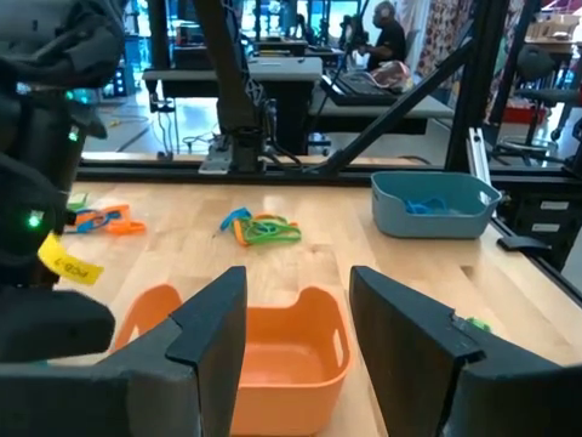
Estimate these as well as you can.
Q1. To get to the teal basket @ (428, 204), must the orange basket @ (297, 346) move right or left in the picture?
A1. right

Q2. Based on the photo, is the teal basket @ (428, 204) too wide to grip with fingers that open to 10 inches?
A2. no

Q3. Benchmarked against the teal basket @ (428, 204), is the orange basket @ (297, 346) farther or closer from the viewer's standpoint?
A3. closer

